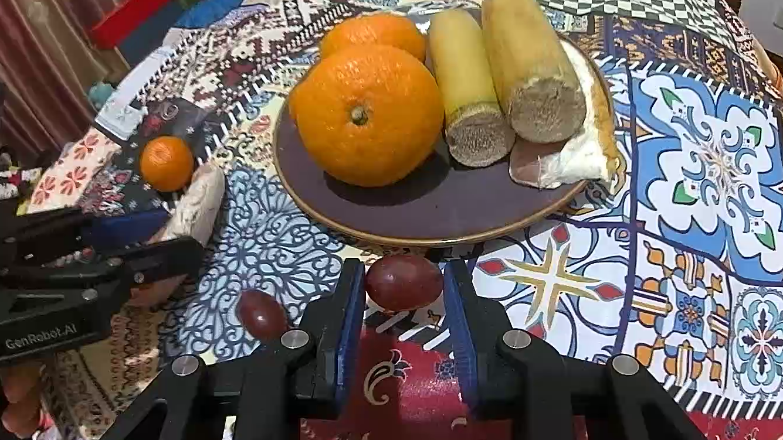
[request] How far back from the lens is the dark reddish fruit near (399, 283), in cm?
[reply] 11.6 centimetres
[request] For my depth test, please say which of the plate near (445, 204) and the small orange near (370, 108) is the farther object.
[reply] The plate
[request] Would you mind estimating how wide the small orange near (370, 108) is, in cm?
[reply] 6.3 centimetres
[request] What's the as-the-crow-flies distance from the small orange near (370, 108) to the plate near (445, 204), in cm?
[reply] 5.6 centimetres
